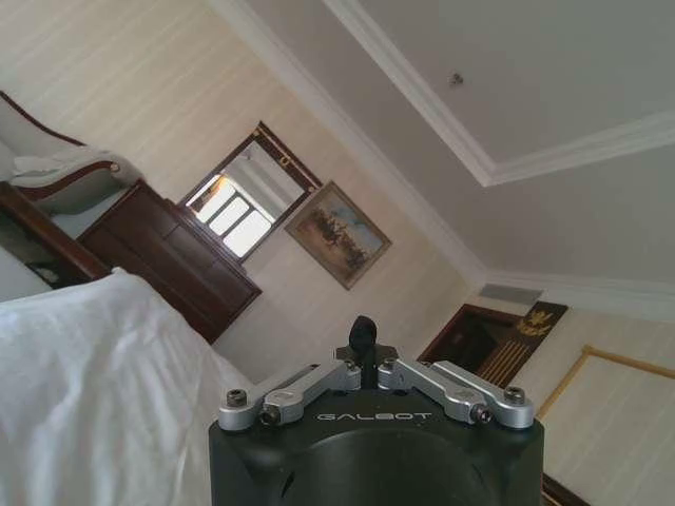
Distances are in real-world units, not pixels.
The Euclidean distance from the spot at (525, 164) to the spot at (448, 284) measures 5.4ft.
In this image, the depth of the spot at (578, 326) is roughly 9.1ft.
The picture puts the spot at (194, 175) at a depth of 11.1ft.
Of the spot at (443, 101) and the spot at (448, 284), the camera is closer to the spot at (443, 101).
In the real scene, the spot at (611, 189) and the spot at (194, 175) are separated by 9.5ft, point to point.
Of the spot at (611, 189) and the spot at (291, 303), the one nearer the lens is the spot at (611, 189).
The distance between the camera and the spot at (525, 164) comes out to 8.7ft.
